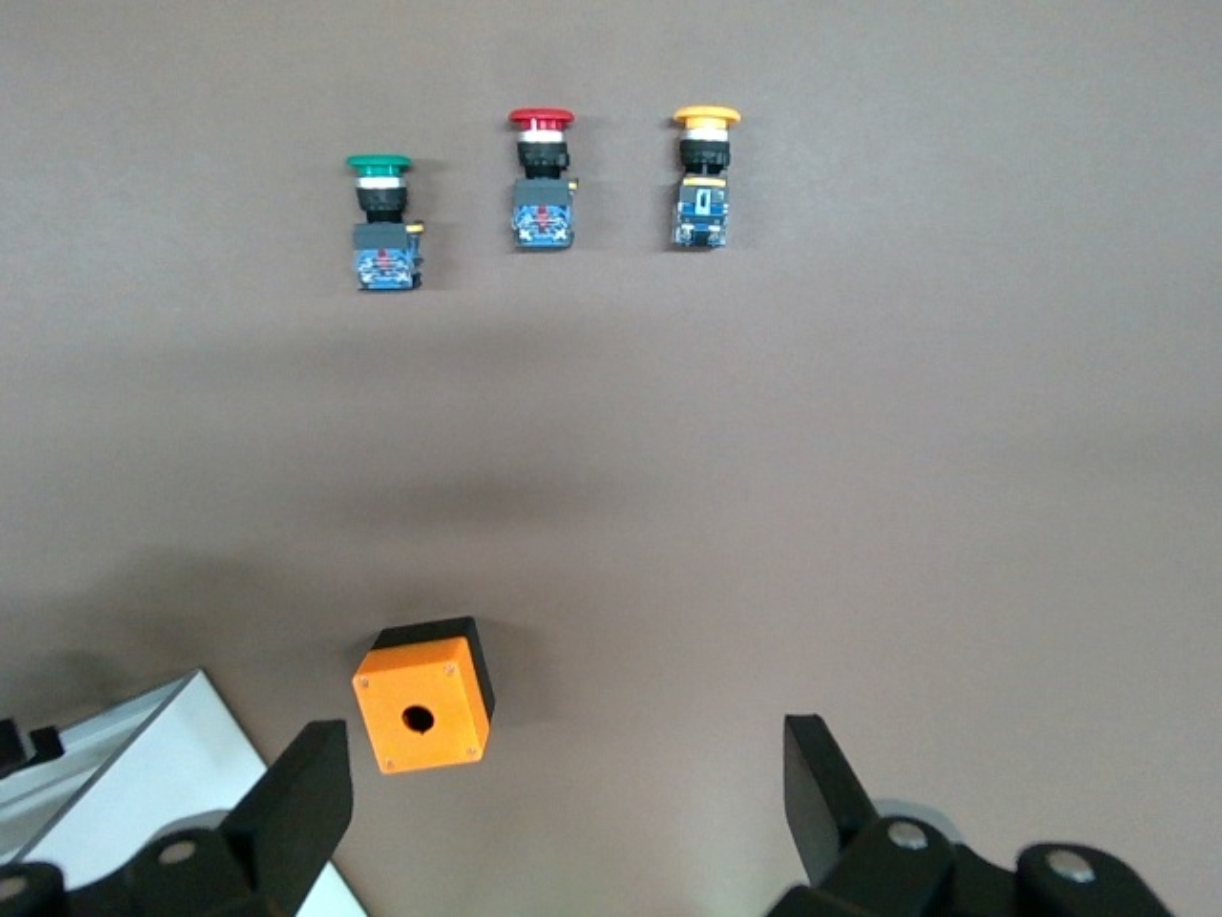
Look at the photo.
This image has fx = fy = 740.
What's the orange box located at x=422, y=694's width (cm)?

roughly 8.8 centimeters

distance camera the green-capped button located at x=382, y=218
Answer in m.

roughly 0.439 meters

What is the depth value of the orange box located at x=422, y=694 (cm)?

roughly 48.6 centimeters

